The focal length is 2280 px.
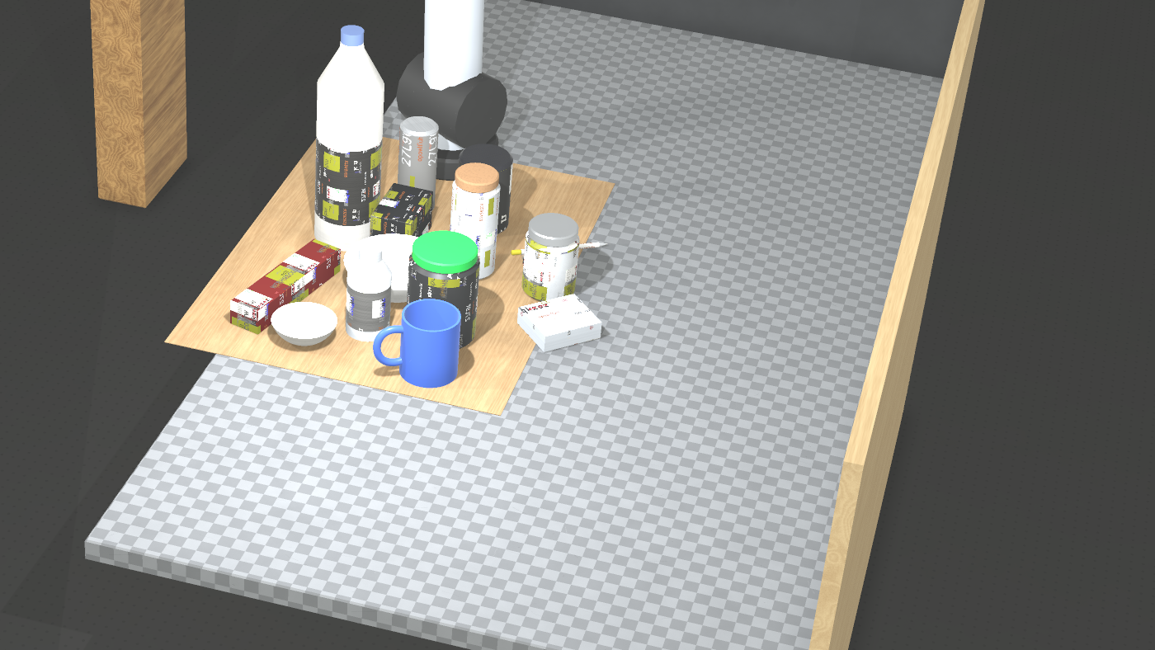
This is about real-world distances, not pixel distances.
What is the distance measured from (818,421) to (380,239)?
64.3cm

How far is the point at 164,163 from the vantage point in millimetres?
4442

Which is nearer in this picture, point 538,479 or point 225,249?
point 538,479

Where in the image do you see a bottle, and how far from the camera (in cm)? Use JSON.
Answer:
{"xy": [348, 143], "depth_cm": 299.4}

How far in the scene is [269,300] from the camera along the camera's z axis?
114.49 inches

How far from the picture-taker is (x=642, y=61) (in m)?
3.62

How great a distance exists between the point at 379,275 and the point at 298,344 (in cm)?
13.6

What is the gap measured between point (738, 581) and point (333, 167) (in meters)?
0.83

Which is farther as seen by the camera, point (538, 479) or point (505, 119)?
point (505, 119)

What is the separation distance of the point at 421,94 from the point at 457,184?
0.29 metres

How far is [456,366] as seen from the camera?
2.85m

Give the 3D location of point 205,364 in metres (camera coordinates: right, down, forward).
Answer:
(-0.652, 0.069, 3.987)

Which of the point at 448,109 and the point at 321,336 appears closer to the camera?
the point at 321,336

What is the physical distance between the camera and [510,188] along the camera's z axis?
3131mm

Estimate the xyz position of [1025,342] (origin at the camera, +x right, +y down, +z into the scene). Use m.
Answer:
(0.838, 0.033, 4.257)

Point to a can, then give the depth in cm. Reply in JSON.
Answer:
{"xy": [418, 153], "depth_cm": 311.7}

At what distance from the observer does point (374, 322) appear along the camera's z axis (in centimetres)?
289.9

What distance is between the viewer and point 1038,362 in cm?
420.5

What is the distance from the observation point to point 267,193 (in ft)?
14.70
